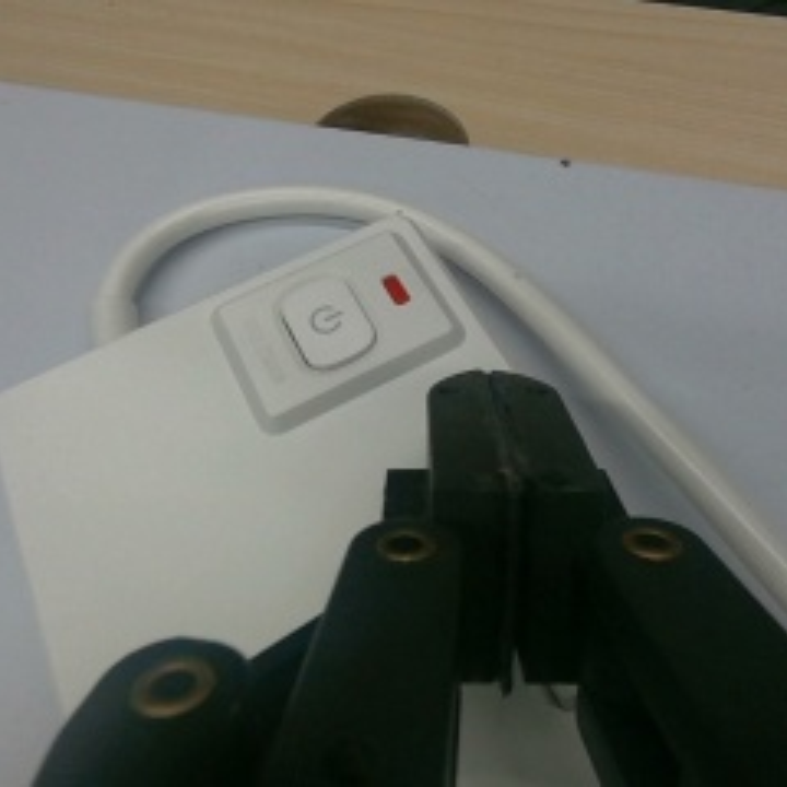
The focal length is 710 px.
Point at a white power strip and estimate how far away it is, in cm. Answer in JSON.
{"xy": [198, 450], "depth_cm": 11.7}
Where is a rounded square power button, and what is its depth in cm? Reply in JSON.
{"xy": [322, 313], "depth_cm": 12.5}
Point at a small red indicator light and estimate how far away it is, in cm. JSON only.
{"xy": [395, 286], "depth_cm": 12.7}
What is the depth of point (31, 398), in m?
0.124
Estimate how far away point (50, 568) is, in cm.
11.0
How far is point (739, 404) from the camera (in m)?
0.142
